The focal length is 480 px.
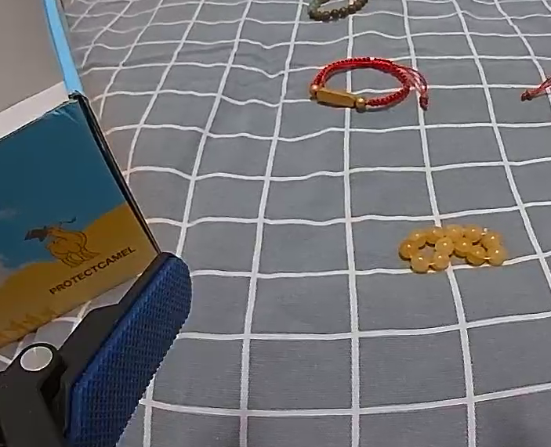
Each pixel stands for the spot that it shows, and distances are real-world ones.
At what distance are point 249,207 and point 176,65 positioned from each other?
0.531 ft

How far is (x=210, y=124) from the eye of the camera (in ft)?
1.09

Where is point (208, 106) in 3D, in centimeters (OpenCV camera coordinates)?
(-5.1, -8.3, 34.2)

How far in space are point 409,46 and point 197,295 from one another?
254 mm

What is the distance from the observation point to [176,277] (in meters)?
0.11

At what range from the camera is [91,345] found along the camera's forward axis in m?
0.08

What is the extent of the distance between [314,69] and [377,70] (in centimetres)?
5.0

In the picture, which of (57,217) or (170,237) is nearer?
(57,217)

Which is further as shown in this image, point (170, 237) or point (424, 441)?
point (170, 237)

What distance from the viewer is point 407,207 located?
0.878 ft

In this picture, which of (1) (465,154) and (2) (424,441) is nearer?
(2) (424,441)

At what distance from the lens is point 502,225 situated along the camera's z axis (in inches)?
9.71

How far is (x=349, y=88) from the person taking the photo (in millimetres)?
335

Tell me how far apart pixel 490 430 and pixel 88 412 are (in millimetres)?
172

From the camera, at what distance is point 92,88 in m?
0.38

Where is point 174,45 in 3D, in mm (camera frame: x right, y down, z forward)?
(-94, -151, 398)

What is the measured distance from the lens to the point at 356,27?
1.249 feet
